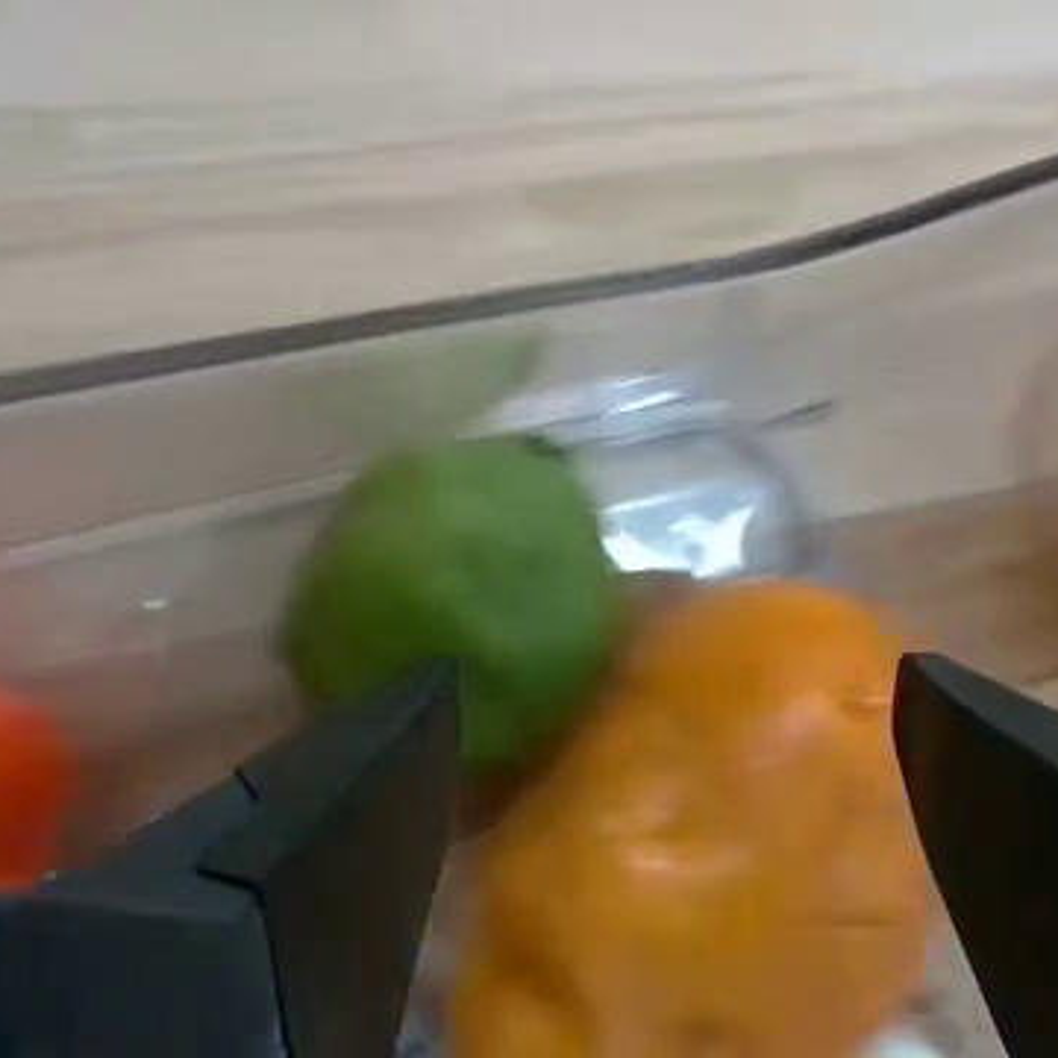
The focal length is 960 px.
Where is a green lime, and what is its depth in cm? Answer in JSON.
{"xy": [454, 592], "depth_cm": 12.3}
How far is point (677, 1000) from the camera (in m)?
0.121
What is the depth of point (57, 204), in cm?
15.4
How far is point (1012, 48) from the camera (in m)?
0.211
